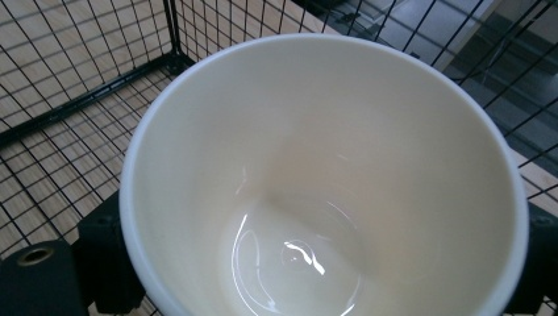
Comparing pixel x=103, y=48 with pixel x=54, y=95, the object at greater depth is pixel x=103, y=48.
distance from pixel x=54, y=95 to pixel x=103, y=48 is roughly 6.9 centimetres
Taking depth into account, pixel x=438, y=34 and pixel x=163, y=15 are 144.7 centimetres apart.
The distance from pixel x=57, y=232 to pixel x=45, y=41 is 17.0 centimetres.
